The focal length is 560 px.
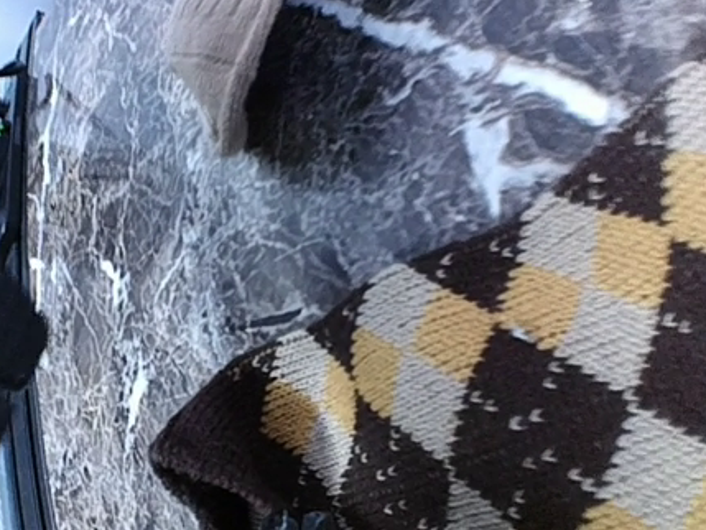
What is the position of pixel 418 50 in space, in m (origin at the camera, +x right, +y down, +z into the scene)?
(0.014, -0.045, 0.112)

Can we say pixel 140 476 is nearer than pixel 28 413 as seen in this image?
Yes

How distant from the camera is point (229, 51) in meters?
0.112

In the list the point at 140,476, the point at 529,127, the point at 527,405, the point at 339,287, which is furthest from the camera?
the point at 140,476

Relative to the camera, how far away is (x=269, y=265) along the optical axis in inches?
5.08

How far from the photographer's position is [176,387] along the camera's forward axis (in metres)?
0.144

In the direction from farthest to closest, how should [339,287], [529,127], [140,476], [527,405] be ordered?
[140,476]
[339,287]
[529,127]
[527,405]

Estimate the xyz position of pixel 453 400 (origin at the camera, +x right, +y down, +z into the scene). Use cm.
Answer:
(1.4, 1.9, 7.8)

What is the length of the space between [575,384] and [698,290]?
2.0 centimetres

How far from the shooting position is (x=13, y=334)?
81 mm

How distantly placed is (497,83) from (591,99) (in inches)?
0.76

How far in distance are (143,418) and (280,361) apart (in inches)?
2.89

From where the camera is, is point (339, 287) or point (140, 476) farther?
point (140, 476)

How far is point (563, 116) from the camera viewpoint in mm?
87

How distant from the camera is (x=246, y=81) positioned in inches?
4.38

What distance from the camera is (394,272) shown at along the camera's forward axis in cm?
9.1

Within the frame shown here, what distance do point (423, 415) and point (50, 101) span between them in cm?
33.2

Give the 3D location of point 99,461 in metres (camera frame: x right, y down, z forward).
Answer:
(-0.083, 0.066, 0.167)

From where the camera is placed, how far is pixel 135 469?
0.492 ft

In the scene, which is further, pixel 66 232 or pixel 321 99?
pixel 66 232

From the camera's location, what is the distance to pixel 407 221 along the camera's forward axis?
105mm

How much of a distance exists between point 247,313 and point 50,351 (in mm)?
136

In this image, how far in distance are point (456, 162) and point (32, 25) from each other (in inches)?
21.53
